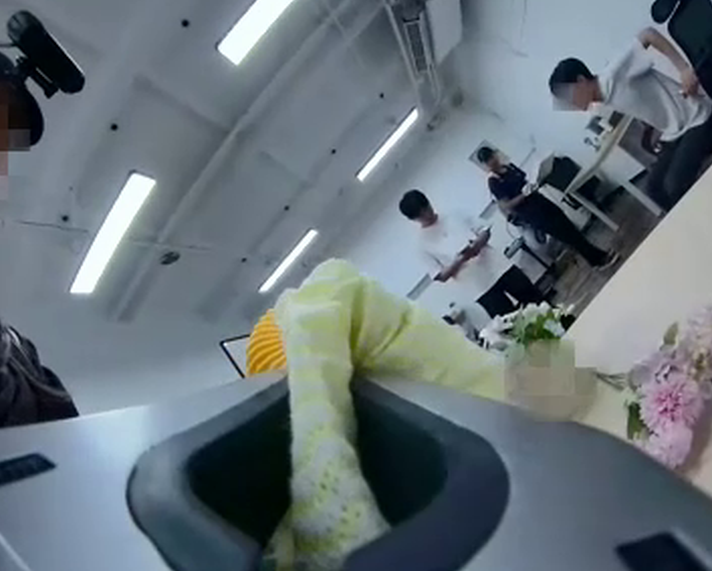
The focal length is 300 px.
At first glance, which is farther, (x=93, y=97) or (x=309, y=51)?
(x=309, y=51)

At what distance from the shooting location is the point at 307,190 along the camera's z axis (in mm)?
4397

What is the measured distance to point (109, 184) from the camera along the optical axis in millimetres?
2301

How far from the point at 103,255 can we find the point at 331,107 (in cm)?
305.8

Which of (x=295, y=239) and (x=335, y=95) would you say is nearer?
(x=335, y=95)

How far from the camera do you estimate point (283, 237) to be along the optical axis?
487.9 cm

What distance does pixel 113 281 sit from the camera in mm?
3141

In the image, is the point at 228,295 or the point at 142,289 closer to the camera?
the point at 142,289

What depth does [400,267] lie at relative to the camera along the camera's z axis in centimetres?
522.4

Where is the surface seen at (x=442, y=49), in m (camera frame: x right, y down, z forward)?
(1.161, -2.853, 3.030)

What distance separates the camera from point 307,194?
446.6 centimetres

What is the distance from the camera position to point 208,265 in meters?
4.12

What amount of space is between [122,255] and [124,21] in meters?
2.52

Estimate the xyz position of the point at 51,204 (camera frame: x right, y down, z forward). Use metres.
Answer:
(-2.819, -0.611, 1.973)

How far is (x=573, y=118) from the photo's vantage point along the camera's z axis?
10.205ft

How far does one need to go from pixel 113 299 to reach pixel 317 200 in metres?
3.34

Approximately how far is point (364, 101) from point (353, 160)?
1022 millimetres
